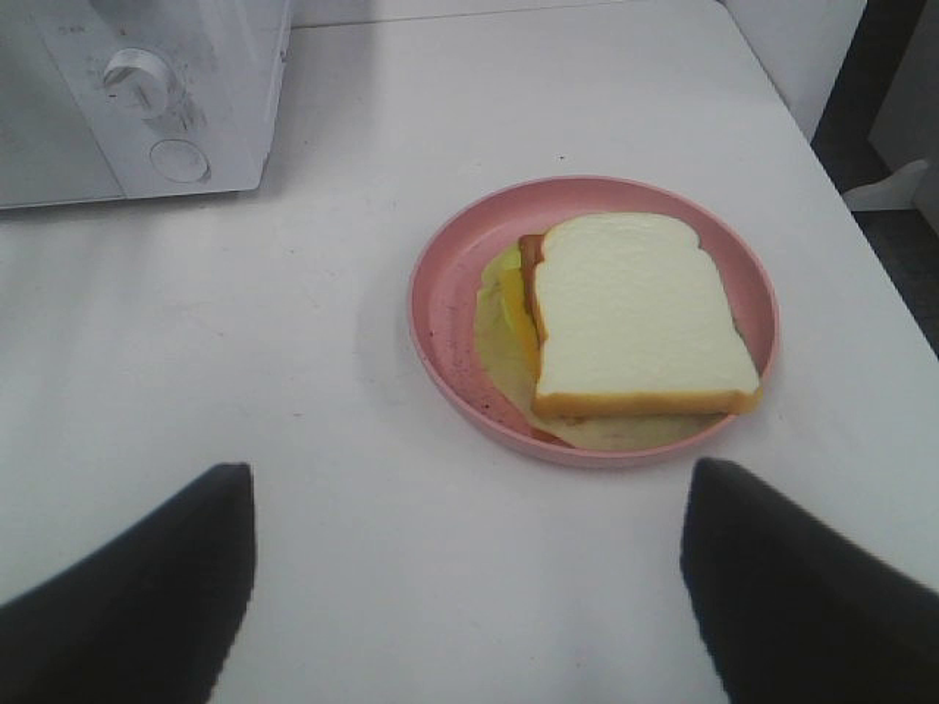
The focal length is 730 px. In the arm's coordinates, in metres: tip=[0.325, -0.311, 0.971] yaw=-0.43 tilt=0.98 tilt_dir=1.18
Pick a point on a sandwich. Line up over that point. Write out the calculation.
Sandwich: at (631, 314)
Going straight down, the gripper lands: below the picture
Offset right in the picture ≈ 0.081 m
Offset up in the picture ≈ 0.183 m
Picture right, in the arm's axes = (cos(yaw), sin(yaw)) = (cos(-0.43), sin(-0.43)) = (0.909, -0.417)
Picture up, in the arm's axes = (-sin(yaw), cos(yaw)) = (0.417, 0.909)
Move = offset right × picture right + offset up × picture up = 0.081 × (0.909, -0.417) + 0.183 × (0.417, 0.909) = (0.150, 0.133) m
New position = tip + move = (0.325, -0.311) + (0.150, 0.133) = (0.475, -0.178) m
Distance to move = √(0.150² + 0.133²) = 0.200 m
Lined up before the move (within 0.02 m)? 0.200 ≥ 0.02, so no
